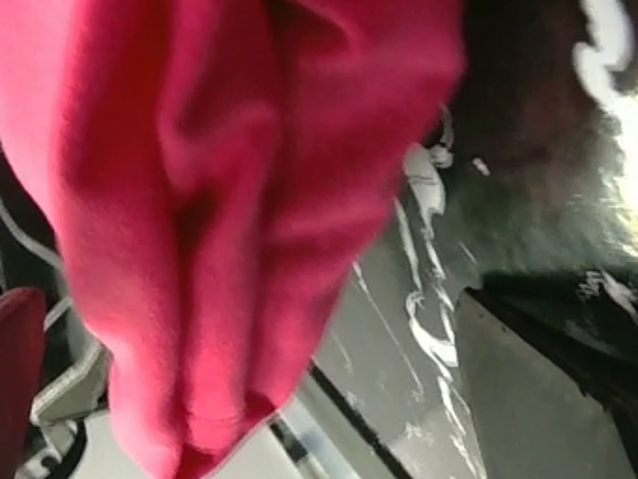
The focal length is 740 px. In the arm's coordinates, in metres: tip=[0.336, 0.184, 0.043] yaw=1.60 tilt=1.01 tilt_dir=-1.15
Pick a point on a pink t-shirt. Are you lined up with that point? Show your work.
Pink t-shirt: pixel (212, 176)
Spot straight below the gripper: (247, 298)
Error right in the picture ~ -0.004 m
Error up in the picture ~ 0.056 m
Picture right, in the arm's axes = (cos(yaw), sin(yaw)) = (cos(1.60), sin(1.60)) = (-0.029, 1.000)
Picture up, in the arm's axes = (-sin(yaw), cos(yaw)) = (-1.000, -0.029)
Move = error right * picture right + error up * picture up = -0.004 * (-0.029, 1.000) + 0.056 * (-1.000, -0.029) = (-0.056, -0.006) m
Goal = tip + move = (0.336, 0.184) + (-0.056, -0.006) = (0.280, 0.178) m
Distance to move = sqrt((-0.056)**2 + (-0.006)**2) = 0.056 m
Lined up (within 0.02 m)? 0.056 >= 0.02, so no
